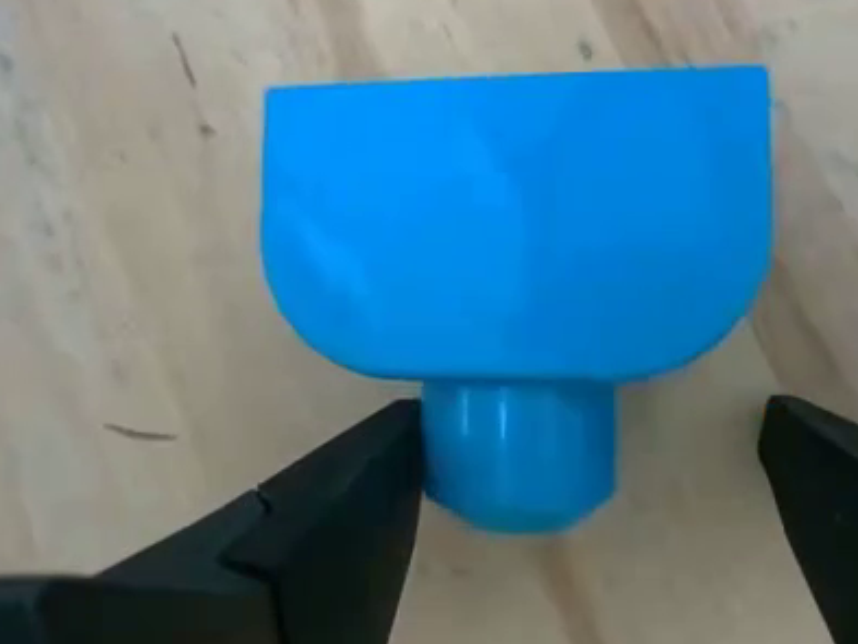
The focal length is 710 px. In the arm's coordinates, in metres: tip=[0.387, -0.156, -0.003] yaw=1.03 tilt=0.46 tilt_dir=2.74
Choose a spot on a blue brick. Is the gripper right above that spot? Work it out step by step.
Blue brick: pixel (520, 225)
Spot straight below the gripper: (593, 422)
Gap right in the image ≈ -0.009 m
Gap up in the image ≈ 0.025 m
Image right, in the arm's axes = (cos(yaw), sin(yaw)) = (cos(1.03), sin(1.03)) = (0.515, 0.857)
Image up, in the arm's axes = (-sin(yaw), cos(yaw)) = (-0.857, 0.515)
Move = gap right × image right + gap up × image up = -0.009 × (0.515, 0.857) + 0.025 × (-0.857, 0.515) = (-0.026, 0.005) m
Goal = tip + move = (0.387, -0.156) + (-0.026, 0.005) = (0.361, -0.151) m
Length of the move = √((-0.026)² + 0.005²) = 0.026 m
Lined up (within 0.02 m)? 0.026 ≥ 0.02, so no
